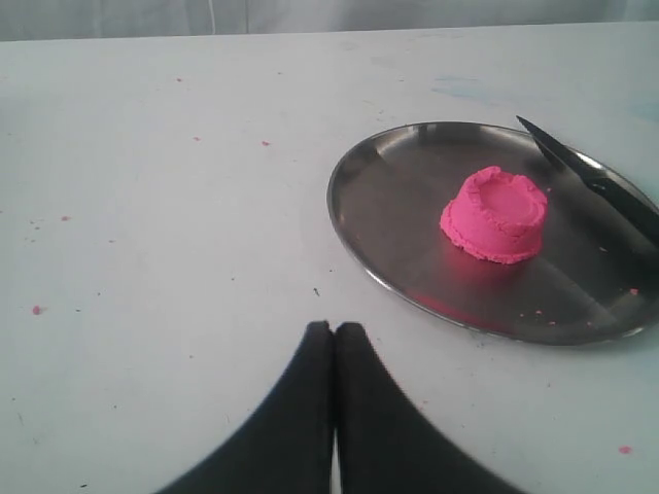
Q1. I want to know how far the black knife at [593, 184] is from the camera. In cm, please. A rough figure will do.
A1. About 42 centimeters

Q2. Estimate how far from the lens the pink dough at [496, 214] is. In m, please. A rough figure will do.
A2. About 0.35 meters

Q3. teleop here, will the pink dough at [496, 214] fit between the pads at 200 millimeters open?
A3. Yes

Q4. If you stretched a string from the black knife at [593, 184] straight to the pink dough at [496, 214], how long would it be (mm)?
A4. About 123 millimeters

